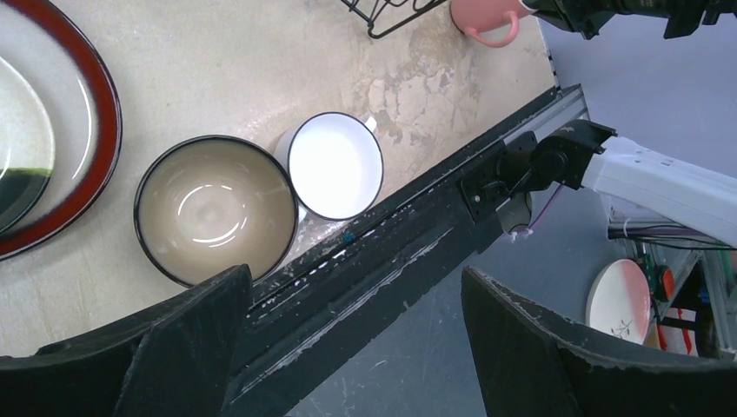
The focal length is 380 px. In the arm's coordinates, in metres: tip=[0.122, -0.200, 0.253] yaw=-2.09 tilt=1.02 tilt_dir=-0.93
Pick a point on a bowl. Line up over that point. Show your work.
Bowl: pixel (215, 221)
Where the gripper would land: (222, 248)
Offset right in the picture ≈ -0.005 m
Offset up in the picture ≈ 0.025 m
Picture right, in the arm's axes = (cos(yaw), sin(yaw)) = (cos(-2.09), sin(-2.09)) = (-0.496, -0.868)
Picture up, in the arm's axes = (-sin(yaw), cos(yaw)) = (0.868, -0.496)
Move = offset right × picture right + offset up × picture up = -0.005 × (-0.496, -0.868) + 0.025 × (0.868, -0.496) = (0.024, -0.008) m
New position = tip + move = (0.122, -0.200) + (0.024, -0.008) = (0.146, -0.208) m
Distance to move = √(0.024² + (-0.008)²) = 0.025 m
Lined up before moving (within 0.02 m)? 0.025 ≥ 0.02, so no
